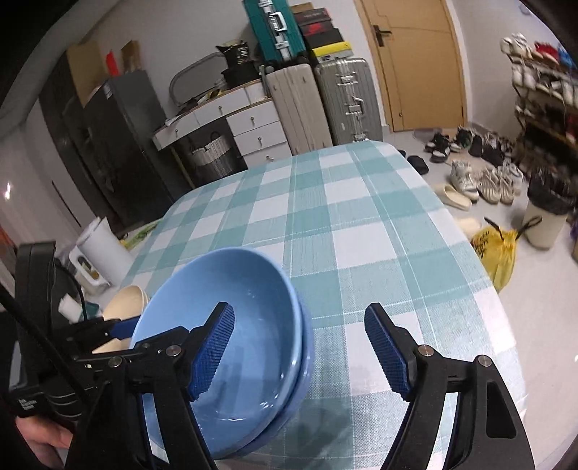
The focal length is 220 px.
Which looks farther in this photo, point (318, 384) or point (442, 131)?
point (442, 131)

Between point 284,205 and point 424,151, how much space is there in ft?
4.855

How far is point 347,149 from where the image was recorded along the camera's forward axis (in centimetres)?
53.6

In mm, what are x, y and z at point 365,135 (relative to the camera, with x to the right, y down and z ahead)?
(453, -785, 1317)

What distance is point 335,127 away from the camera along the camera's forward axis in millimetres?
1305

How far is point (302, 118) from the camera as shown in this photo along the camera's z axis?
126.8cm

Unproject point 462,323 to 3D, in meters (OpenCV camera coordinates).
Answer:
(0.166, 0.074, 0.171)

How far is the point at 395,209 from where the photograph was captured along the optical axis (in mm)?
320

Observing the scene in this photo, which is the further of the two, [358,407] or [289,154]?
[289,154]

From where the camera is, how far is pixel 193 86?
53.19 inches

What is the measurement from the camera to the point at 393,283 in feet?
0.770

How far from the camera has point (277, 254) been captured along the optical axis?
324mm

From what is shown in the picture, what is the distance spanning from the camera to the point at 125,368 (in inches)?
2.42

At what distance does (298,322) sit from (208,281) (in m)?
0.119

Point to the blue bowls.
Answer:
(231, 347)

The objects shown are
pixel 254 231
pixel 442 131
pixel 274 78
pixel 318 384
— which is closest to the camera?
pixel 318 384

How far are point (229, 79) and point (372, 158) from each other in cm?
130.7

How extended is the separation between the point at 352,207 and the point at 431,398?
329 millimetres
